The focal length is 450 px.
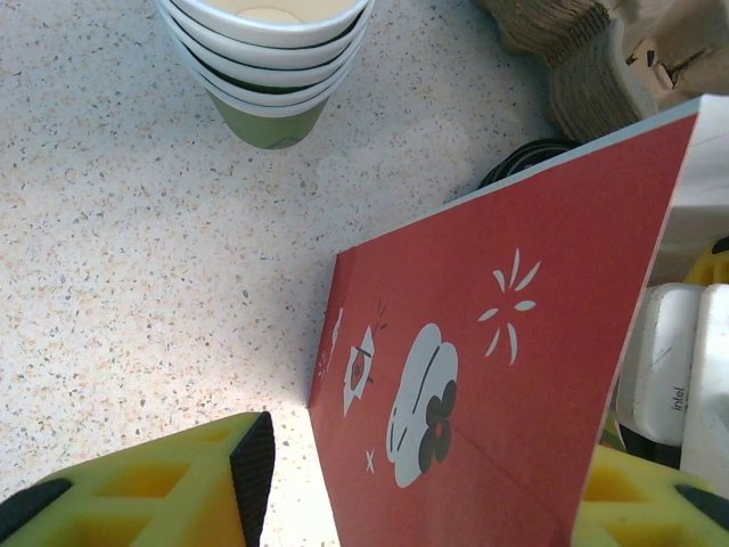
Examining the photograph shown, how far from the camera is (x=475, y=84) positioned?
33.9 cm

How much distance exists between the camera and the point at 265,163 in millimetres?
306

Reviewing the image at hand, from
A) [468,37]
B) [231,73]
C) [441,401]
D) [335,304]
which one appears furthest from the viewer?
[468,37]

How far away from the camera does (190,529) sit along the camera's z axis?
0.054 meters

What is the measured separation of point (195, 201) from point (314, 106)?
119 mm

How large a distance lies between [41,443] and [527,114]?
0.408 meters

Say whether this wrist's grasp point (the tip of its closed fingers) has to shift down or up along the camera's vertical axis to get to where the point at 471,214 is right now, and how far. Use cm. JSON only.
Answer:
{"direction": "up", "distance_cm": 4.7}

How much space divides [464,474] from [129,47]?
33.3 cm

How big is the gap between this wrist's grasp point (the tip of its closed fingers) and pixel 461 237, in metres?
0.047

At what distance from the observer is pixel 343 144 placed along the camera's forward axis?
0.317 meters

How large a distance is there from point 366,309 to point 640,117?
0.200 meters

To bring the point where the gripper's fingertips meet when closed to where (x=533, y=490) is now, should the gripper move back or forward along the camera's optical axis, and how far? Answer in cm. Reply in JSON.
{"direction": "back", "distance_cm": 3.2}

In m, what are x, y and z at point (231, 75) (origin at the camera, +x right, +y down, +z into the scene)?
(-0.053, -0.079, 0.177)

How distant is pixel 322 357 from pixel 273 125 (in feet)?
0.454

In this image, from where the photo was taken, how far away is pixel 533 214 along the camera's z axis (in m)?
0.071

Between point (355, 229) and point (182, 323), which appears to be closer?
point (182, 323)

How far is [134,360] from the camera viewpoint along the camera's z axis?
28.5 cm

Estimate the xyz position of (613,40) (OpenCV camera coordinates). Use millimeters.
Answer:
(141, -132, 249)

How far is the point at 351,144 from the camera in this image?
31.8 centimetres

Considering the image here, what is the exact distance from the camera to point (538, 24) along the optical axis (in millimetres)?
280

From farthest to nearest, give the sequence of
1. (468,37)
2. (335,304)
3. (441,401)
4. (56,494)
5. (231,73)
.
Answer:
1. (468,37)
2. (335,304)
3. (231,73)
4. (441,401)
5. (56,494)

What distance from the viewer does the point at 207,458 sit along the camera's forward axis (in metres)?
0.069

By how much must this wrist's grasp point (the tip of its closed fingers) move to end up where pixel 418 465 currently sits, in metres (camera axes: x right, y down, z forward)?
(0.011, 0.009, 0.007)

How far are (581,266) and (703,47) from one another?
0.326 m

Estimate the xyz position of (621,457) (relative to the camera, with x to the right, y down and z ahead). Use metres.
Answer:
(0.041, 0.029, 0.069)

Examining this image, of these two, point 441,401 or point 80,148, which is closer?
point 441,401

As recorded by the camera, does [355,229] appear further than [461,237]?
Yes
